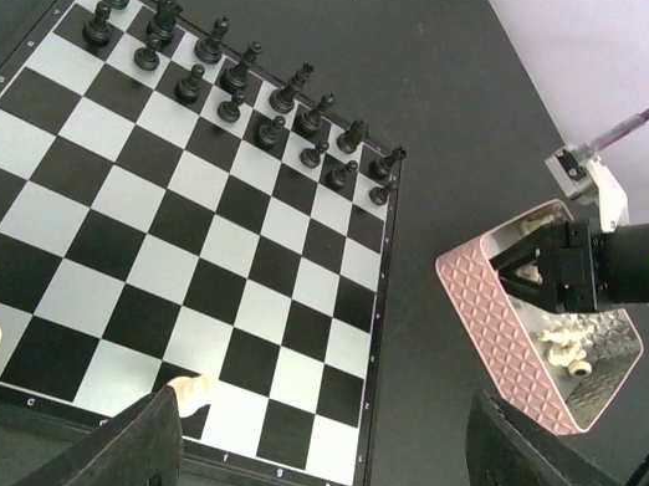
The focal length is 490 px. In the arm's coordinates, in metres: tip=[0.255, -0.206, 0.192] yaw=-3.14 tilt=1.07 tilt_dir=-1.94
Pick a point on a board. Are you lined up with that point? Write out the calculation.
Board: at (142, 249)
Spot straight below the gripper: (122, 476)
Gap right in the image ≈ -0.013 m (measured in the arm's xy plane; from this camera angle, the point appears right of the landing spot)
Gap up in the image ≈ 0.112 m
Image right, in the arm's axes = (cos(yaw), sin(yaw)) = (cos(-3.14), sin(-3.14)) = (-1.000, -0.002)
Image up, in the arm's axes = (-sin(yaw), cos(yaw)) = (0.002, -1.000)
Move = gap right × image right + gap up × image up = -0.013 × (-1.000, -0.002) + 0.112 × (0.002, -1.000) = (0.013, -0.112) m
New position = tip + move = (0.255, -0.206) + (0.013, -0.112) = (0.268, -0.318) m
Distance to move = √(0.013² + (-0.112)²) = 0.113 m
Lined up (within 0.02 m)? 0.113 ≥ 0.02, so no
